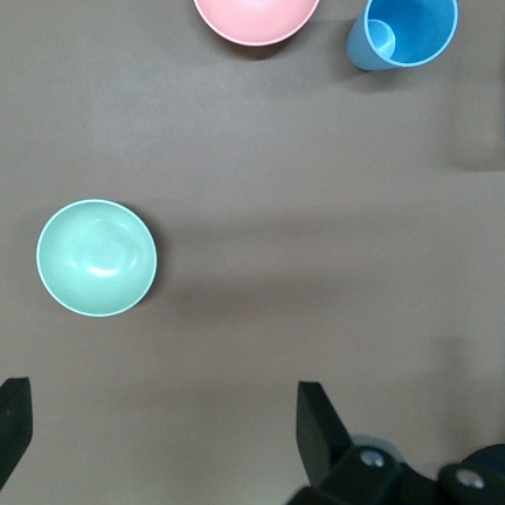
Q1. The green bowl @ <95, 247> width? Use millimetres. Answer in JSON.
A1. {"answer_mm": 135}

